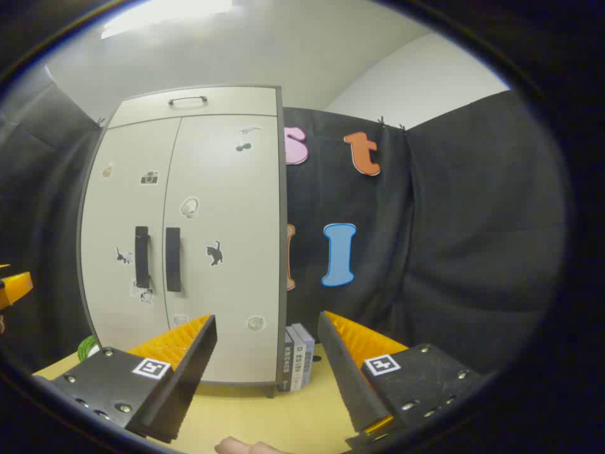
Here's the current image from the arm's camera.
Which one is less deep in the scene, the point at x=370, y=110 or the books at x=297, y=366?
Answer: the books at x=297, y=366
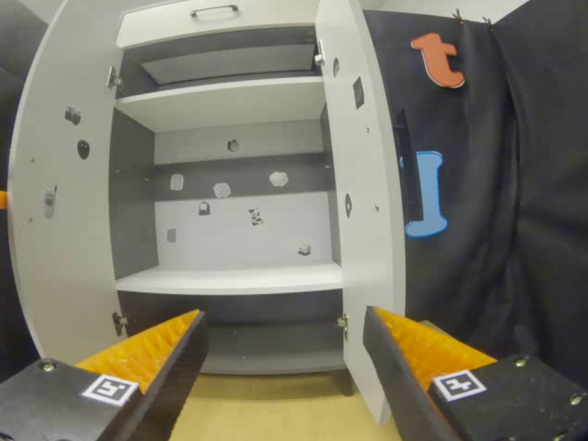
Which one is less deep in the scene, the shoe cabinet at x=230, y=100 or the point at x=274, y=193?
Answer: the shoe cabinet at x=230, y=100
